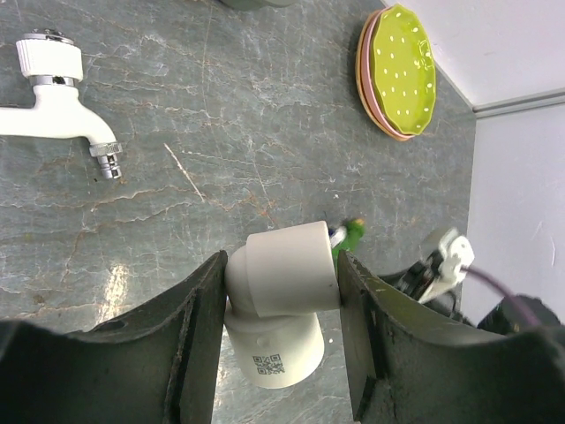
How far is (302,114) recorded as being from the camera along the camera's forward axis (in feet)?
1.464

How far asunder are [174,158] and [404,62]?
0.420 metres

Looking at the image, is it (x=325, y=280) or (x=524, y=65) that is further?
(x=524, y=65)

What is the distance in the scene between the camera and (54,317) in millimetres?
262

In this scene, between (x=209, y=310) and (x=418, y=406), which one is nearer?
(x=418, y=406)

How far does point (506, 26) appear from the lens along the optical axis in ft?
2.064

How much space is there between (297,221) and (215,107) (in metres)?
0.169

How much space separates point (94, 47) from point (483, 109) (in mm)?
909

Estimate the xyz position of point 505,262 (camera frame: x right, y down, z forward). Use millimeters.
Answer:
(505, 115, 796)

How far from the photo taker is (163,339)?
62 mm

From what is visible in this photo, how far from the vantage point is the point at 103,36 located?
286 millimetres

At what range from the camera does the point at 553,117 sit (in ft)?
2.606

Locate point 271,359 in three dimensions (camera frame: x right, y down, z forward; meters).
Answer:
(-0.006, 0.056, 0.132)

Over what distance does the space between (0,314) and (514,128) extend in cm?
101.3

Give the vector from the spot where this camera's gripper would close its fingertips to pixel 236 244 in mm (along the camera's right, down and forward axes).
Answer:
(-54, 15, 227)

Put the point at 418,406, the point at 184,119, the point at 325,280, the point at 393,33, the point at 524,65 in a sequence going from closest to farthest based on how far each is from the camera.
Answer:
the point at 418,406 → the point at 325,280 → the point at 184,119 → the point at 393,33 → the point at 524,65

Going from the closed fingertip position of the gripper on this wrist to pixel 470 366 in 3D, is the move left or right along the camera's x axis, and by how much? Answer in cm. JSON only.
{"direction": "right", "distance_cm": 2.8}

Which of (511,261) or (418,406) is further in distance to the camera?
(511,261)

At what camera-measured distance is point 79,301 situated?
0.274m

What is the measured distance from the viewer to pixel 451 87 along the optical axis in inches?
30.41

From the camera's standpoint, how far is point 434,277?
35.1 centimetres

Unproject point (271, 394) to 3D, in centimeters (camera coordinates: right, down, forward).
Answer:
(-1.9, 21.6, 41.0)

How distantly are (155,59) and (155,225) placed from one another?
0.153 meters

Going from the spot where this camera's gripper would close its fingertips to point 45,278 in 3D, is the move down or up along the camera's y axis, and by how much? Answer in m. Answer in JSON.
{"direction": "down", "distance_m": 0.031}

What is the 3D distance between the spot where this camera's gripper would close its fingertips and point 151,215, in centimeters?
20.6

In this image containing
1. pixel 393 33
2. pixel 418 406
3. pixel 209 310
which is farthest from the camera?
pixel 393 33
